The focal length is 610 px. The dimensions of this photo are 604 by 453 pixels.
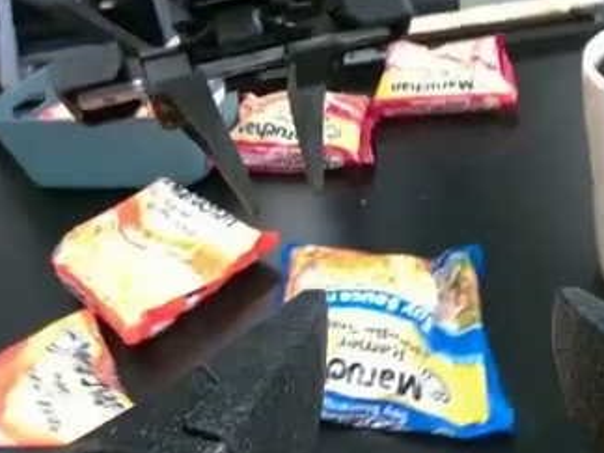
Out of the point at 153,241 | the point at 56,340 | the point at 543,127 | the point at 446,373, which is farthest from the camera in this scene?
the point at 543,127

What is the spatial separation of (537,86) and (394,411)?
16.49 inches

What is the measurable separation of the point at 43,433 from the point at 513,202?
0.33 m

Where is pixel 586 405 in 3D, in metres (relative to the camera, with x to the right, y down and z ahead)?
(0.043, 0.027, 0.088)

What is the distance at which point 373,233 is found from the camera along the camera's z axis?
44.7 cm

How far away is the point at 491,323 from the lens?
35.1cm

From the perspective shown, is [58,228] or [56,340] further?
[58,228]

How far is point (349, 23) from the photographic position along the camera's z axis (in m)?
0.32

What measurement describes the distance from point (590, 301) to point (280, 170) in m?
0.45

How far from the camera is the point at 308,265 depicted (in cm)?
37.0

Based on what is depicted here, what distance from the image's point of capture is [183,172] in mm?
533

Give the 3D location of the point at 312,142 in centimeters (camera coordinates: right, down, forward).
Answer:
(0.6, -4.4, 32.4)

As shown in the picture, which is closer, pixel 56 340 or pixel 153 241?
pixel 56 340

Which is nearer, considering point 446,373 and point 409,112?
point 446,373

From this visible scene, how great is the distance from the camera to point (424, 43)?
714mm

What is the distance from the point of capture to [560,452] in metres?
0.28

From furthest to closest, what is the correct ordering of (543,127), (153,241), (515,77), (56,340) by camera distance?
(515,77)
(543,127)
(153,241)
(56,340)

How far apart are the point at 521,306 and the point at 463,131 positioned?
23.3 centimetres

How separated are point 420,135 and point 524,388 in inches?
11.69

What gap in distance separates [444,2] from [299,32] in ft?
5.87

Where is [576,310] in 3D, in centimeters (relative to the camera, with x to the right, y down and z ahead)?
(4.3, 1.3, 9.0)

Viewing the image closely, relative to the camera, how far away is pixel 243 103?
598 millimetres

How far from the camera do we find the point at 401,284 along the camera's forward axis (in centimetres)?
34.8
